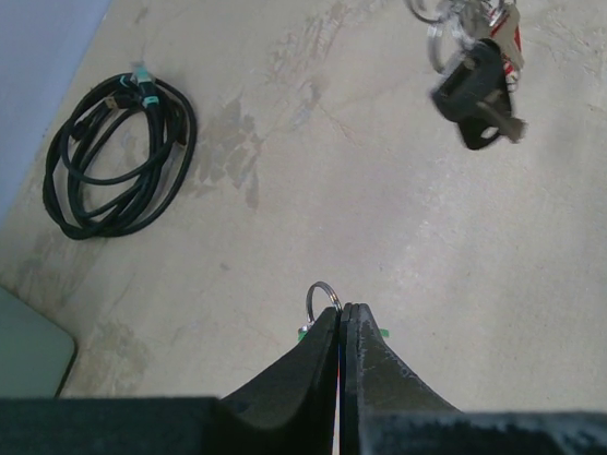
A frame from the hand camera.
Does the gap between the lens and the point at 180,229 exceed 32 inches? no
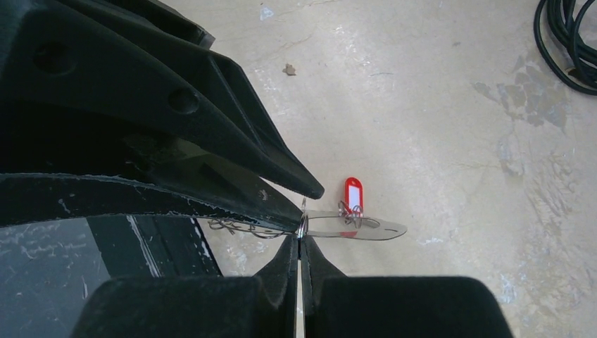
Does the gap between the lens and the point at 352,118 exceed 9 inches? yes
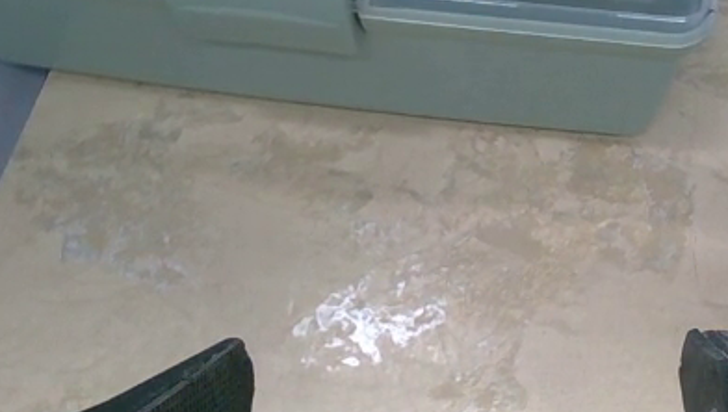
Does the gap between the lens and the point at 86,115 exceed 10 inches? yes
